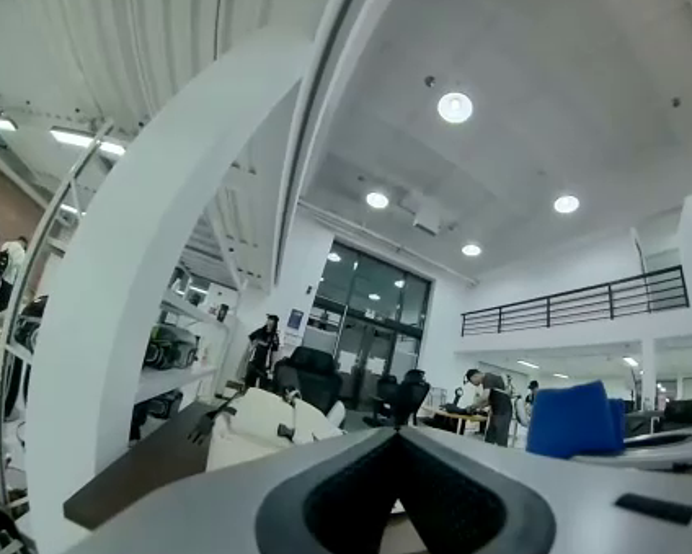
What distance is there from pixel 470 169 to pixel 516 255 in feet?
10.981

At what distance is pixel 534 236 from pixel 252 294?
24.972 feet

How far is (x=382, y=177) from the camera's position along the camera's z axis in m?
6.241

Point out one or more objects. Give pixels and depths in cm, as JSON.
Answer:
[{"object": "backpack", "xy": [263, 430], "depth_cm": 40.2}, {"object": "blue cloth", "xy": [576, 419], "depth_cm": 10.6}]

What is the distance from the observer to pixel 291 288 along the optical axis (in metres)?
6.236

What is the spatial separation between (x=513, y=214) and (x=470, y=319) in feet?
11.291

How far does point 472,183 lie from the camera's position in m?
5.370

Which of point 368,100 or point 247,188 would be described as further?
point 368,100

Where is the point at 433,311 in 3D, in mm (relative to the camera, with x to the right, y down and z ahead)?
(2668, 1029, 7173)

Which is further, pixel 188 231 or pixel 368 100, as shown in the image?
pixel 368 100

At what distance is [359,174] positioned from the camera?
635.9 cm

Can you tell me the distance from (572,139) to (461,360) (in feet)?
21.394

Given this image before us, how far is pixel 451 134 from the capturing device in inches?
180.87

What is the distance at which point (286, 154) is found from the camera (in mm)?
1801

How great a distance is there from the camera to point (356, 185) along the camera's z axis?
22.098 ft

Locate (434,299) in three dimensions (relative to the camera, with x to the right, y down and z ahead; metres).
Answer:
(2.768, 0.685, 7.327)

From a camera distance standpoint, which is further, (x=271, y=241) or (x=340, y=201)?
(x=340, y=201)

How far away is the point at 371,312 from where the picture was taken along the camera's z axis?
6.961 metres
